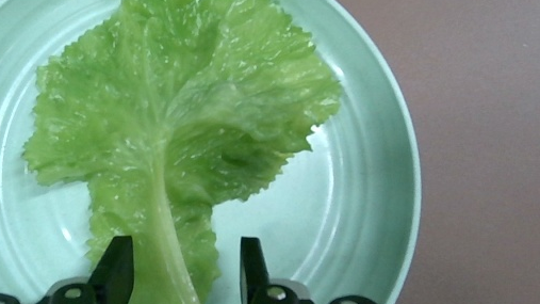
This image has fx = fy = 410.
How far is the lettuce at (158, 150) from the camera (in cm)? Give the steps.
Actual span ≈ 10.2 cm
Opposite edges: (37, 97), (254, 193)
Apparent span = √((254 - 37)² + (193 - 97)²) = 237 px
Distance from the camera = focal length × actual span / apparent span = 410 × 10.2 / 237 = 17.6 cm
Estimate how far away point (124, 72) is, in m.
0.180
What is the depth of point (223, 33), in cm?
18.2
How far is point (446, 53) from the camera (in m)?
0.229
